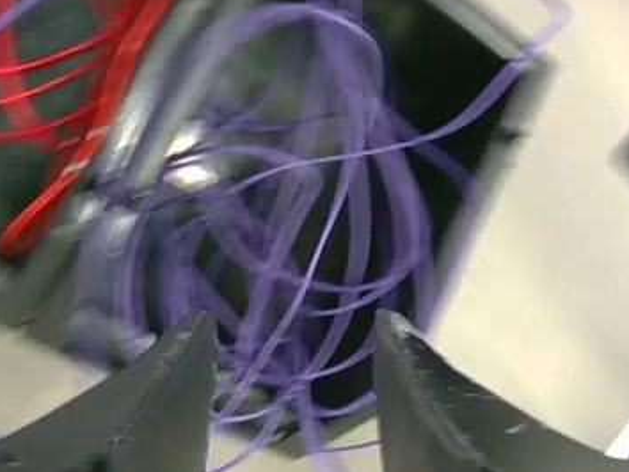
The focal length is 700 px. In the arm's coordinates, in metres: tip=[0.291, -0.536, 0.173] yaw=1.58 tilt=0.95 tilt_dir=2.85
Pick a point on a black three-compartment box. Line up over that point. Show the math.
Black three-compartment box: pixel (445, 45)
Where the gripper would land: (178, 299)
Gap right in the picture ≈ 0.098 m
Gap up in the picture ≈ 0.096 m
Picture right, in the arm's axes = (cos(yaw), sin(yaw)) = (cos(1.58), sin(1.58)) = (-0.009, 1.000)
Picture up, in the arm's axes = (-sin(yaw), cos(yaw)) = (-1.000, -0.009)
Move = gap right × picture right + gap up × picture up = 0.098 × (-0.009, 1.000) + 0.096 × (-1.000, -0.009) = (-0.097, 0.097) m
New position = tip + move = (0.291, -0.536) + (-0.097, 0.097) = (0.194, -0.439) m
Length of the move = √((-0.097)² + 0.097²) = 0.137 m
Already lined up (within 0.02 m)? 0.137 ≥ 0.02, so no
